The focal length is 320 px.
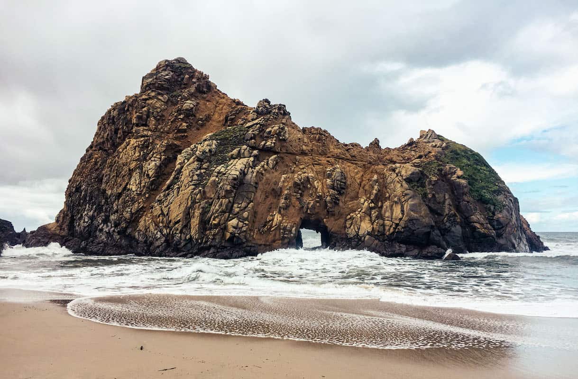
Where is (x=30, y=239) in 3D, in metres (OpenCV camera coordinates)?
(-28.26, 5.42, 35.09)

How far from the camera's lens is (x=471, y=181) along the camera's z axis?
3616 centimetres

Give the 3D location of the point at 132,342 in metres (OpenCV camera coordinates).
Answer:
(-3.39, 3.32, 6.95)

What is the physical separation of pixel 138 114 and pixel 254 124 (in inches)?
537

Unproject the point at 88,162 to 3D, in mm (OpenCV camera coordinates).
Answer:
(-23753, -3229, 38000)

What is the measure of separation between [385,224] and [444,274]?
12037 millimetres

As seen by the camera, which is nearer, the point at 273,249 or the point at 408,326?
the point at 408,326

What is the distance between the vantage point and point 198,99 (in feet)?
132

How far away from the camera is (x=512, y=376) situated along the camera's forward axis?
566 cm

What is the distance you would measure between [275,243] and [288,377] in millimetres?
24381

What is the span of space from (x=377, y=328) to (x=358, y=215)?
2426cm

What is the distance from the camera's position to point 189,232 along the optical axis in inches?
1147

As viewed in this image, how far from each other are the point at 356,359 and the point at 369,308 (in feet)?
16.6

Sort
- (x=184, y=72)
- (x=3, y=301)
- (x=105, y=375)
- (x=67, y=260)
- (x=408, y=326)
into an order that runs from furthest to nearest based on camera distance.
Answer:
(x=184, y=72), (x=67, y=260), (x=3, y=301), (x=408, y=326), (x=105, y=375)

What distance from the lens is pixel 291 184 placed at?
3225cm

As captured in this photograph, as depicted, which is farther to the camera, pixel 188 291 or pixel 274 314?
pixel 188 291

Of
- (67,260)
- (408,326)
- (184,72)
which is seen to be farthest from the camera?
(184,72)

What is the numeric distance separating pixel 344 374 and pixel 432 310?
21.9 ft

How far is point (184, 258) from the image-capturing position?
27516mm

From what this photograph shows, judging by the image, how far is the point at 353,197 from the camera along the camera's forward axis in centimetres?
3356

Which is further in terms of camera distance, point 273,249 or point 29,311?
point 273,249

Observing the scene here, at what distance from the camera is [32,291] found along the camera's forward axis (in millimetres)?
13578

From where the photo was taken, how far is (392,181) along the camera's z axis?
33.7 meters
